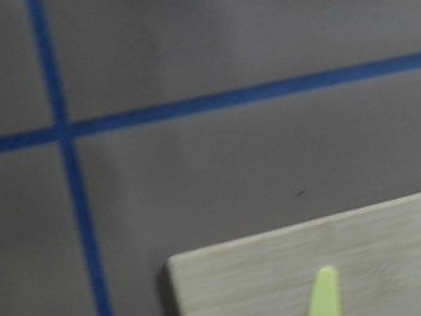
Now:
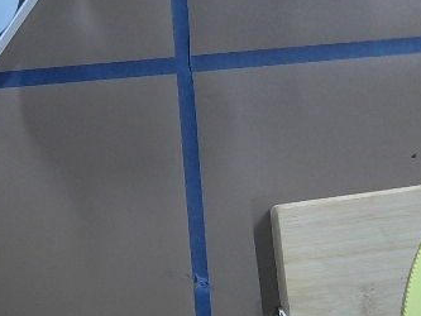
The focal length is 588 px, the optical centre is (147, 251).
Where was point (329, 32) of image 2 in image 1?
[201, 83]
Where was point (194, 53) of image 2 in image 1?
[72, 120]
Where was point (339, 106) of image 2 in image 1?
[221, 154]
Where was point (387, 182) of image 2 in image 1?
[277, 221]
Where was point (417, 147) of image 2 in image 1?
[302, 183]
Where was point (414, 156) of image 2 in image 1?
[298, 194]
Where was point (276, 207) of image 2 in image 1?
[170, 260]
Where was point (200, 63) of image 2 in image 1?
[79, 129]
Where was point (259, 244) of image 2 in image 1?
[161, 296]
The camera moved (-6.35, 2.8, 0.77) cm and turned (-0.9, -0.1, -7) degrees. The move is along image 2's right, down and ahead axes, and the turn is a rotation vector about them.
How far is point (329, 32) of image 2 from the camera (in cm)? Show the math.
Same point in image 1: (201, 83)
Lens distortion: small
Without the rotation = (201, 83) rotated by (0.9, 0.1, 7) degrees = (223, 81)
Parallax in x = 223 - 329 = -106 px
Pixels from centre = 223 - 147 = 76 px
Depth = (focal length · move right - pixels from centre · move ahead) / parallax = (588 · (-6.35) - 76 · 0.77) / (-106) = (-3733.8 - 58.52) / (-106) = -3792.32 / (-106) = 35.8 cm
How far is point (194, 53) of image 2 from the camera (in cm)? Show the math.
Same point in image 1: (72, 120)
Lens distortion: small
Without the rotation = (72, 120) rotated by (0.9, 0.1, 7) degrees = (90, 102)
Parallax in x = 90 - 194 = -104 px
Pixels from centre = 90 - 147 = -57 px
Depth = (focal length · move right - pixels from centre · move ahead) / parallax = (588 · (-6.35) - (-57) · 0.77) / (-104) = (-3733.8 - (-43.89)) / (-104) = -3689.91 / (-104) = 35.5 cm
